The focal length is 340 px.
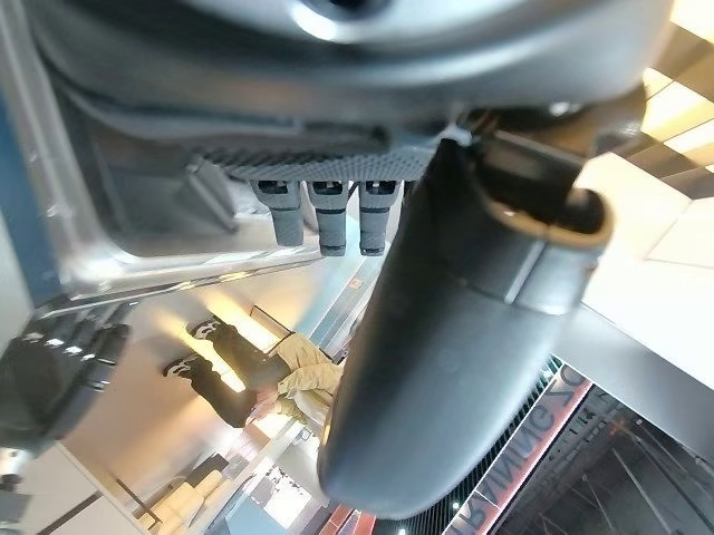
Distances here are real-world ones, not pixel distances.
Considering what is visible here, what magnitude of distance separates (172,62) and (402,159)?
0.162 ft

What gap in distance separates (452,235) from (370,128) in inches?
1.20

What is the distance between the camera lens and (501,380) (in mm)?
65

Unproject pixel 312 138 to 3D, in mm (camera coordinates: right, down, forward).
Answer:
(-12, -31, 74)

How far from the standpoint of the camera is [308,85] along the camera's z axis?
59 millimetres

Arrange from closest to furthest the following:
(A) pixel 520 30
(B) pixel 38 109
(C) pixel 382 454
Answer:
1. (A) pixel 520 30
2. (C) pixel 382 454
3. (B) pixel 38 109

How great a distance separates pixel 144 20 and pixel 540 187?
6.4 cm

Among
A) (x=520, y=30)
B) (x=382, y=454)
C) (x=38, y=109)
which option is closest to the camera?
(x=520, y=30)

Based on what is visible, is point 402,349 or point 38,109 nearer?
point 402,349

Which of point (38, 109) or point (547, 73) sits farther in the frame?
point (38, 109)

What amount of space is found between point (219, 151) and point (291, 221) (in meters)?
0.075

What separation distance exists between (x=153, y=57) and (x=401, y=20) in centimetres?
3.9

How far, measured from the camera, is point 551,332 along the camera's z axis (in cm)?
6.4

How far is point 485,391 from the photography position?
66mm

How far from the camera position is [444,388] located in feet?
0.214

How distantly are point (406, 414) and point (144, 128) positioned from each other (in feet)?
0.247

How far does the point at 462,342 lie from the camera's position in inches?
2.39

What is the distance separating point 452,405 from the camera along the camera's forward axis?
2.64 inches

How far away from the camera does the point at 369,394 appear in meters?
0.071

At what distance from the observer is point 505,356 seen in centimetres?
6.2

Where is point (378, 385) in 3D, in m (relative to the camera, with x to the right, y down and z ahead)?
(0.002, 0.021, 0.069)

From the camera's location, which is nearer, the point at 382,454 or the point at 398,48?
the point at 398,48

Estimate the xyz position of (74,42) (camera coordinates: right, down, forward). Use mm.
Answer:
(-44, -36, 51)
